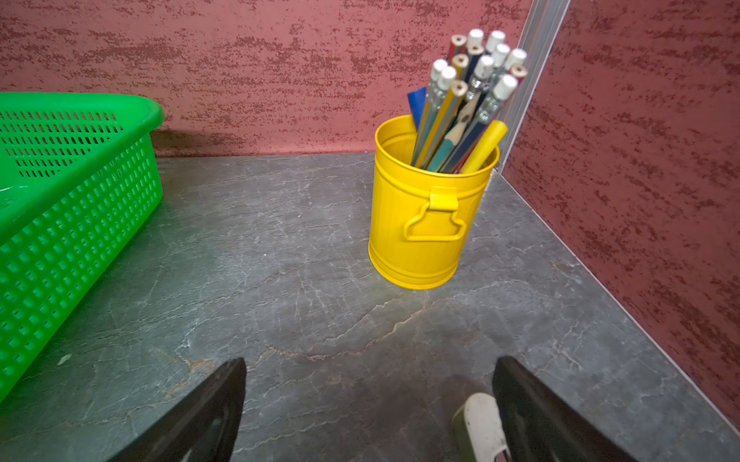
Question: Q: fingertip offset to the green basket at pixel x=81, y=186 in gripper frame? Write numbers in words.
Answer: left twenty-one centimetres, up three centimetres, forward twelve centimetres

